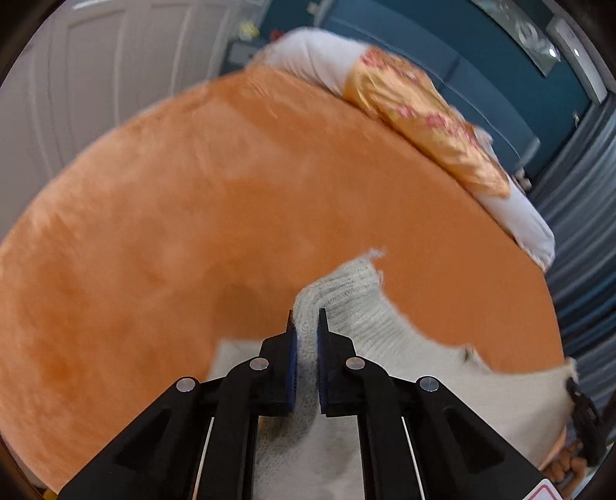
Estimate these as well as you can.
quick q: the surface at (401, 256) farther from cam than the surface at (316, 301)? (Y/N) Y
Estimate the camera's range to the surface at (120, 207). Answer in m. A rough figure will do. Number only. 0.19
Between the surface at (316, 301) and the surface at (330, 427), how far is it (m)? A rough figure will do. Number only. 0.11
